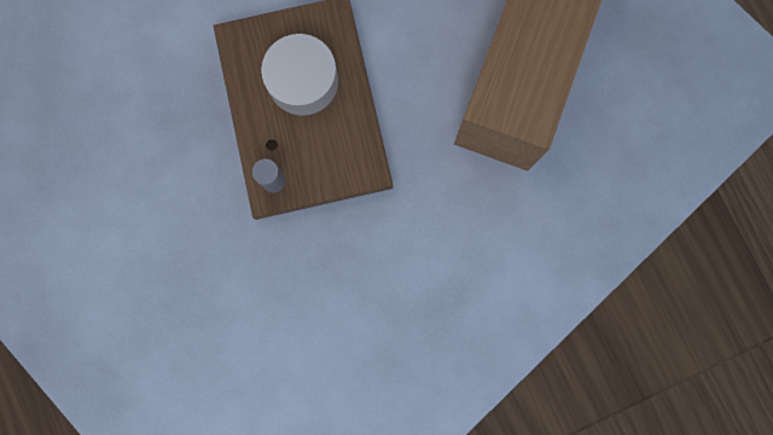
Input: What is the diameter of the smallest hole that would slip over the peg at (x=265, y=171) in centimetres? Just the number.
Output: 1
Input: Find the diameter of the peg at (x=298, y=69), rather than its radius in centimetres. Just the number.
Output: 3
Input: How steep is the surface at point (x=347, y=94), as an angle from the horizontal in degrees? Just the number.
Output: 0
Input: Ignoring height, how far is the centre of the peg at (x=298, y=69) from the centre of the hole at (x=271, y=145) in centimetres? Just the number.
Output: 4
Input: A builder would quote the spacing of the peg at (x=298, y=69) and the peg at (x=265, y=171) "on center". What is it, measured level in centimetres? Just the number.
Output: 5
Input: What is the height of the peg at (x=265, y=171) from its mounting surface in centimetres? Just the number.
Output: 2
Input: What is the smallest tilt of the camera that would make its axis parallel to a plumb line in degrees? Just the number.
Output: 8
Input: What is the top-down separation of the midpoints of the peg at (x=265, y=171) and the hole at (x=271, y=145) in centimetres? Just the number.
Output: 2
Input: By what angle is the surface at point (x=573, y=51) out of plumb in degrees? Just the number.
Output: 90
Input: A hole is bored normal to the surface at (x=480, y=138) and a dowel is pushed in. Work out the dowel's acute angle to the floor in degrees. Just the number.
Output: 0
